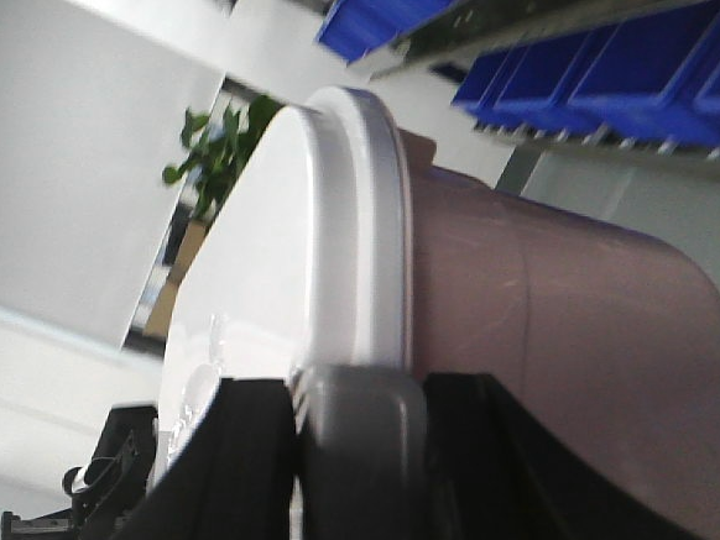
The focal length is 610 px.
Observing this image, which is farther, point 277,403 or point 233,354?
point 233,354

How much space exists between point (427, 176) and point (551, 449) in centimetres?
9.1

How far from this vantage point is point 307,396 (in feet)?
0.358

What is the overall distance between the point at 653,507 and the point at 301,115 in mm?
138

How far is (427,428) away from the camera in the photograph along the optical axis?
0.330 ft

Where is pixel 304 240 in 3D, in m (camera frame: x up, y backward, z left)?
(0.007, -0.134, 0.012)

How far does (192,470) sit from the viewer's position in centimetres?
8.7

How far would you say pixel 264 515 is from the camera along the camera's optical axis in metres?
0.079

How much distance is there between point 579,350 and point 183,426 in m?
0.165

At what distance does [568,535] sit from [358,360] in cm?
4.8

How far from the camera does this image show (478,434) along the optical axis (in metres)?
0.095

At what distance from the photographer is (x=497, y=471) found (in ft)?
0.289

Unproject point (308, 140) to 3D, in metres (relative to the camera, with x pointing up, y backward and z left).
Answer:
(0.032, -0.149, 0.013)

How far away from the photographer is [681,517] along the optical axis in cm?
16.2

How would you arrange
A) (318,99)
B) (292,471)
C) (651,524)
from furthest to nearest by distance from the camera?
(318,99)
(292,471)
(651,524)

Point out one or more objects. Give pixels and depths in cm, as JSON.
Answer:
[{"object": "lid", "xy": [290, 263], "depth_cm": 14.8}]

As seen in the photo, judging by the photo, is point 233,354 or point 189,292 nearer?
point 233,354

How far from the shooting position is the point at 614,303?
0.167m
